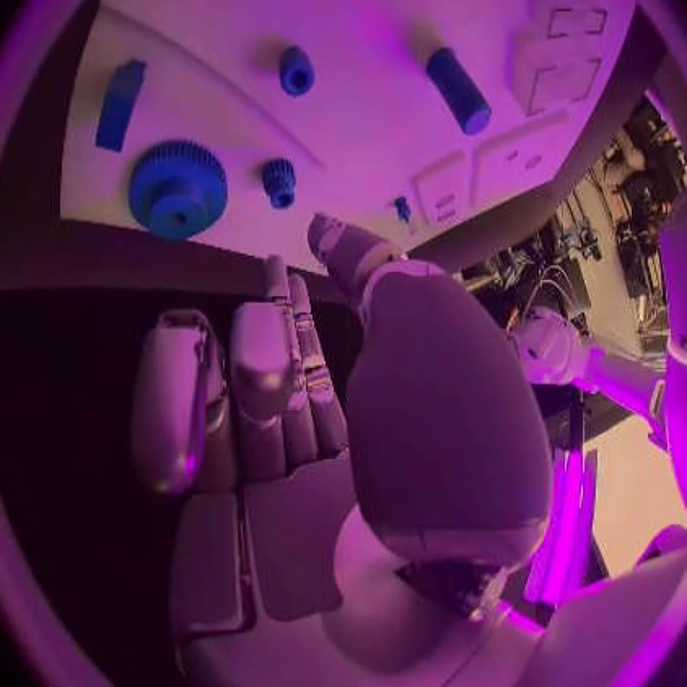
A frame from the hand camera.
Of the spot at 209,119 and the spot at 186,271, which is a longer way from the camera?
Options: the spot at 209,119 | the spot at 186,271
Answer: the spot at 186,271
In this image, which is closer: the spot at 393,189 or the spot at 184,241?
Options: the spot at 393,189 | the spot at 184,241
Answer: the spot at 184,241
I need to know: is the spot at 365,194 over 0.09 m from the camera?
Options: Yes | No
Answer: Yes
From where the camera stands, is the spot at 223,287 or the spot at 485,153 closer?
Options: the spot at 485,153 | the spot at 223,287
Answer: the spot at 485,153
